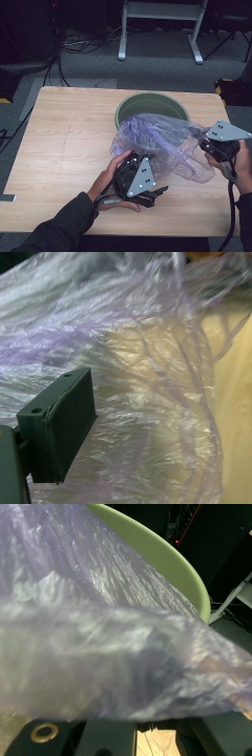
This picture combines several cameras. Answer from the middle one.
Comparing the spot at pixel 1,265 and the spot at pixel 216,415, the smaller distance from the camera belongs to the spot at pixel 216,415.
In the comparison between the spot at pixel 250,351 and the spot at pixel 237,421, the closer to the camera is the spot at pixel 237,421.
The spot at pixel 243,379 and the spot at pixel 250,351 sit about 0.058 metres from each other.
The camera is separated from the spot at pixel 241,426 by 0.262 metres.
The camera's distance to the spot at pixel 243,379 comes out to 0.307 metres.
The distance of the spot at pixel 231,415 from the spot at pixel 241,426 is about 0.021 metres.
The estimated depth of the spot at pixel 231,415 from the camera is 0.279 metres.
